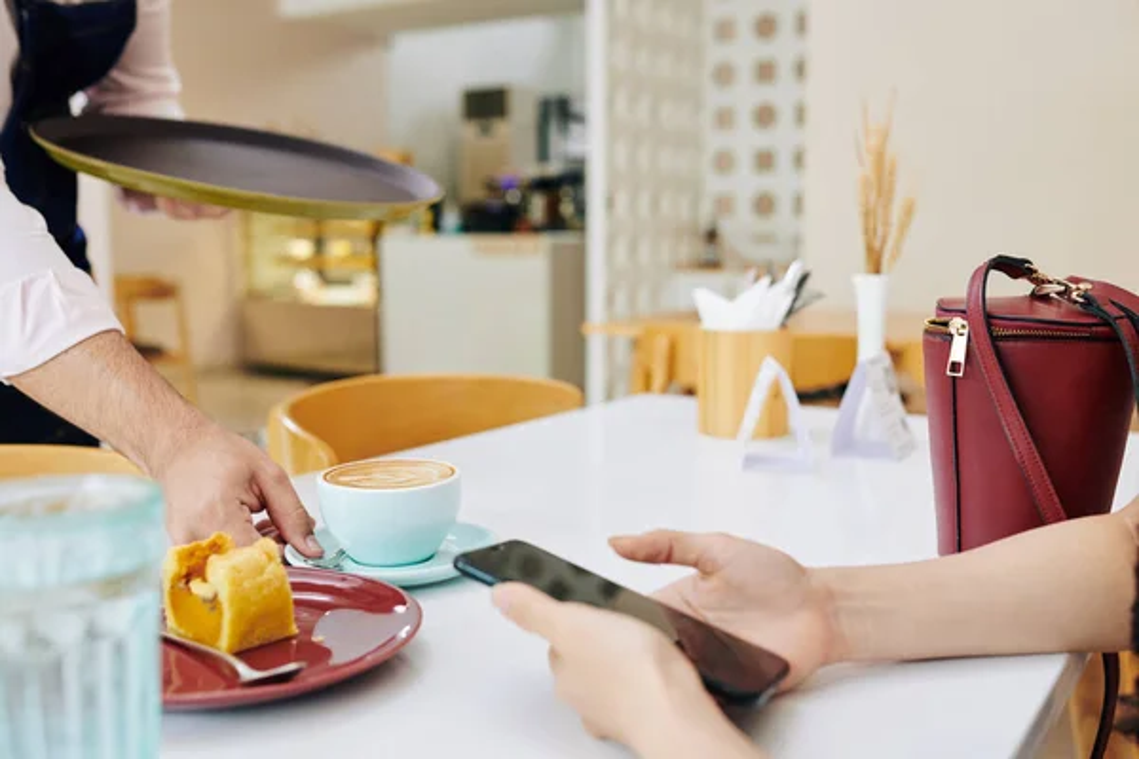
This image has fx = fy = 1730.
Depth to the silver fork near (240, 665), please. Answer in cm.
Roughly 80.6 cm from the viewpoint.
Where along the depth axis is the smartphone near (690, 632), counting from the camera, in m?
Its depth is about 0.809 m.
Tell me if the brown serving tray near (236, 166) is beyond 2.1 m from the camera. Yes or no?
no
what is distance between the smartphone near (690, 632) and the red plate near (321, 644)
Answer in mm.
Around 181 mm, point to point.
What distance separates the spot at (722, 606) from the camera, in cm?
Its depth is about 85.1 cm.
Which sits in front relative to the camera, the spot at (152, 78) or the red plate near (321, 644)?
I'd say the red plate near (321, 644).
